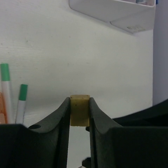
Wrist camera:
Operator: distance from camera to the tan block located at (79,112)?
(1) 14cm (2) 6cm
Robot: 1
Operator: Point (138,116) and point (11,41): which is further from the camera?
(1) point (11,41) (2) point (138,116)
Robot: 1
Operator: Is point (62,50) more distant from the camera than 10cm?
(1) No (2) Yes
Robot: 2
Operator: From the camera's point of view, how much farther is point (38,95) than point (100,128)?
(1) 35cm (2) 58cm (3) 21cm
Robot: 3
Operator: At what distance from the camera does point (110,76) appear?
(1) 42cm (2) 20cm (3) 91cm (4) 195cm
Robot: 1
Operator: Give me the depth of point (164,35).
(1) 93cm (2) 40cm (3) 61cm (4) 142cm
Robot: 3
